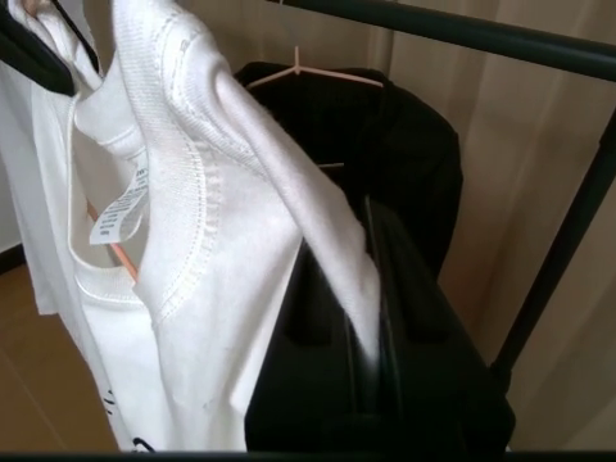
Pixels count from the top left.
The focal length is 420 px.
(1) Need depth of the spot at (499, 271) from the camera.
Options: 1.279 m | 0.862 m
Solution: 0.862 m
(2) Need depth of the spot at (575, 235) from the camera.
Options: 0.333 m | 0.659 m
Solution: 0.333 m
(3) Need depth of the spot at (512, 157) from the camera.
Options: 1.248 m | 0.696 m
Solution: 0.696 m
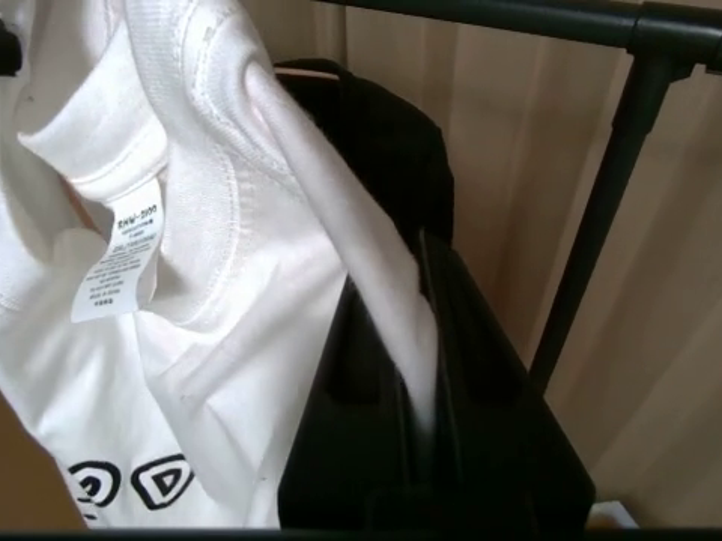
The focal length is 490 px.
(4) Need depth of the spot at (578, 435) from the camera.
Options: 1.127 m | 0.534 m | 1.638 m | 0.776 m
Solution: 1.127 m
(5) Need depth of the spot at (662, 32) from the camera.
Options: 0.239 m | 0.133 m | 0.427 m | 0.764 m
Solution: 0.239 m
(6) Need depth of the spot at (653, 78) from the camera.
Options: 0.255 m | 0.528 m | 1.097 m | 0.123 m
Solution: 0.255 m
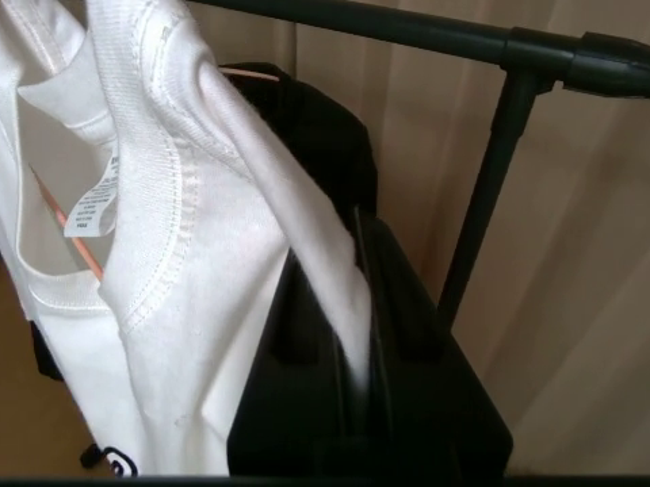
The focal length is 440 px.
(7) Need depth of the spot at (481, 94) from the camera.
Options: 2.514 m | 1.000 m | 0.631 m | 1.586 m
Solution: 0.631 m
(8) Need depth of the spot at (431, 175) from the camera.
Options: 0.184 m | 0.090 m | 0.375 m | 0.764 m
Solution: 0.764 m
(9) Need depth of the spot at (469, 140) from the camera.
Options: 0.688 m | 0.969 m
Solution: 0.688 m
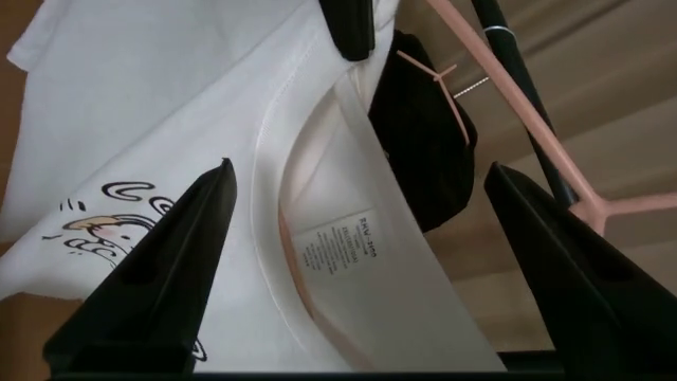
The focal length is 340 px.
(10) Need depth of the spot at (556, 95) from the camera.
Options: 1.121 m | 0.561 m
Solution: 0.561 m
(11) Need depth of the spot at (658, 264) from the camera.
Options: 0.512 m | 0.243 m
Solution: 0.512 m
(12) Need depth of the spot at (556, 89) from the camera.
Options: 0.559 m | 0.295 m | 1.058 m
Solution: 0.559 m
